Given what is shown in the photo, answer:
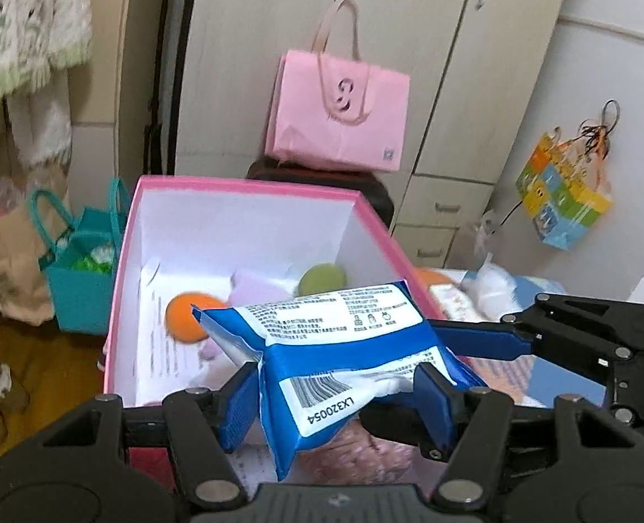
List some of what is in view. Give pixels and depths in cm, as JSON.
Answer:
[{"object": "pink box", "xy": [243, 184], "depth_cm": 35.4}, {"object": "teal bag", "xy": [81, 270], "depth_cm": 77.3}, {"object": "pink paper bag", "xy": [340, 109], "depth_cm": 92.9}, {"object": "brown paper bag", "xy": [6, 259], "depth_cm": 75.8}, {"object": "green ball", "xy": [323, 279], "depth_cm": 39.6}, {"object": "wardrobe", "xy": [387, 15], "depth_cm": 91.1}]

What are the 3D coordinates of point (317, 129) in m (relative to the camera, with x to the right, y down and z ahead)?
(-0.012, -0.306, 0.925)

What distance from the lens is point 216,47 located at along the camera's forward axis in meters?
0.87

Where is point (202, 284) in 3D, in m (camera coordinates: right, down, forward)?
(-0.116, 0.022, 0.392)

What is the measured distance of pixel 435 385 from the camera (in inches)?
4.67

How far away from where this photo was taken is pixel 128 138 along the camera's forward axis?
3.575 ft

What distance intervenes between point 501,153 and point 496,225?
25.2 centimetres

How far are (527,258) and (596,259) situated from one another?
0.29m

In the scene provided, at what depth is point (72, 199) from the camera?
3.553ft

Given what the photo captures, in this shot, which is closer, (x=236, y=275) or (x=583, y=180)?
(x=236, y=275)

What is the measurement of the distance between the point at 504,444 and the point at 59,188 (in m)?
1.14

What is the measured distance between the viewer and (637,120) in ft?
2.54

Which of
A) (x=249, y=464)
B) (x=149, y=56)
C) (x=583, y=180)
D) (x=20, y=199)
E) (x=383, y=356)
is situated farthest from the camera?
(x=149, y=56)

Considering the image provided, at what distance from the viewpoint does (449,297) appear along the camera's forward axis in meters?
0.44

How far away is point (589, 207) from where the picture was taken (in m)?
0.87

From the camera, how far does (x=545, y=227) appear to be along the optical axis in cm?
97.0

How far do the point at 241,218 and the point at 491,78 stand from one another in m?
1.05
